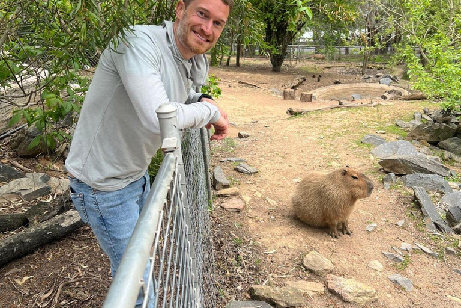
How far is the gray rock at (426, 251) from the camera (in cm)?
403.5
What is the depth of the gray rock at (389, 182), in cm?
560.2
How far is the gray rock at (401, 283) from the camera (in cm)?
350.8
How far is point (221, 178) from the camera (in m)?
4.969
